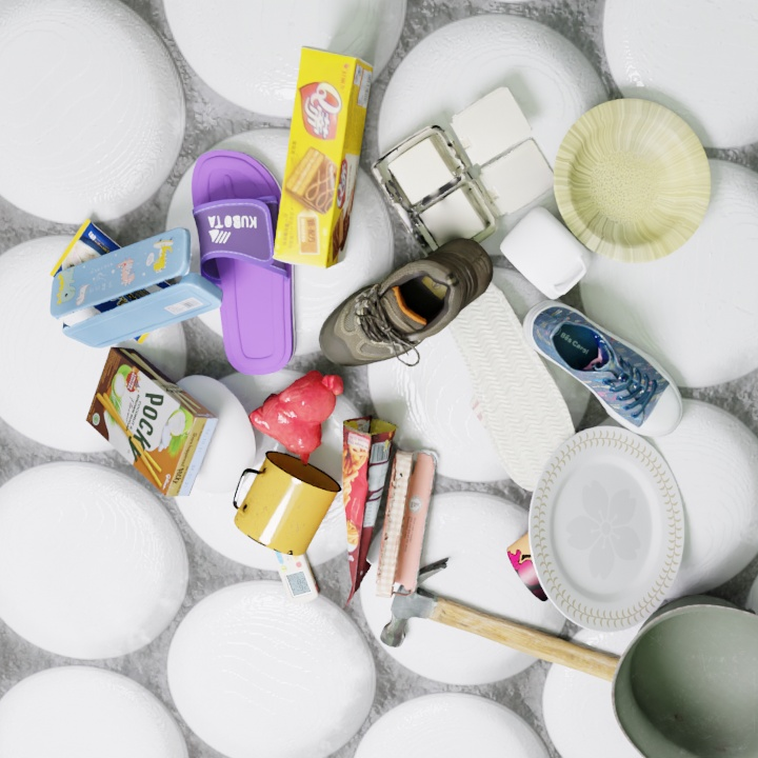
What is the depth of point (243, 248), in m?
1.080
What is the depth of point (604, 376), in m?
1.087
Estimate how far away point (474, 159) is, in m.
1.086
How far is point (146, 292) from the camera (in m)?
1.077
